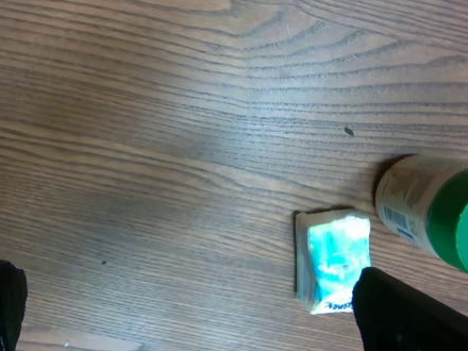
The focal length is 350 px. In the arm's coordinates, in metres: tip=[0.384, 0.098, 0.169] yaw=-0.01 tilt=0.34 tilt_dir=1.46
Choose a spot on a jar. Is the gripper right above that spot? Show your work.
Jar: at (449, 201)
Going straight down, the gripper lands at: (178, 176)
Offset right in the image ~ 0.158 m
Offset up in the image ~ -0.001 m
Image right, in the arm's axes = (cos(yaw), sin(yaw)) = (cos(-0.01), sin(-0.01)) = (1.000, -0.010)
Image up, in the arm's axes = (-sin(yaw), cos(yaw)) = (0.010, 1.000)
Move = offset right * image right + offset up * image up = 0.158 * (1.000, -0.010) + (-0.001) * (0.010, 1.000) = (0.158, -0.003) m
Target = tip + move = (0.384, 0.098) + (0.158, -0.003) = (0.542, 0.095) m
Distance to move = sqrt(0.158**2 + (-0.003)**2) = 0.158 m
Lined up (within 0.02 m)? 0.158 >= 0.02, so no
